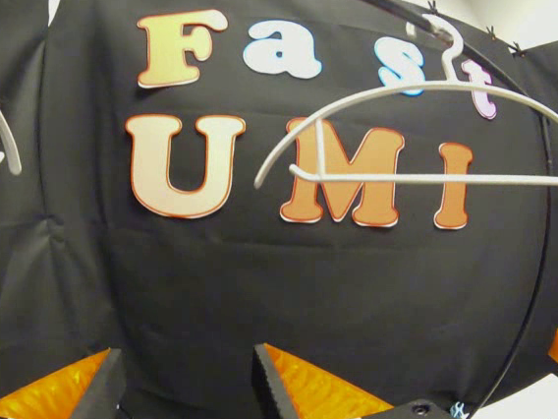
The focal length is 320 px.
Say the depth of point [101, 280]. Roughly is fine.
roughly 84 centimeters
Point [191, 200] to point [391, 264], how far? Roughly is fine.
roughly 60 centimeters
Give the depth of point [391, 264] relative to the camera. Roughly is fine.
roughly 87 centimeters
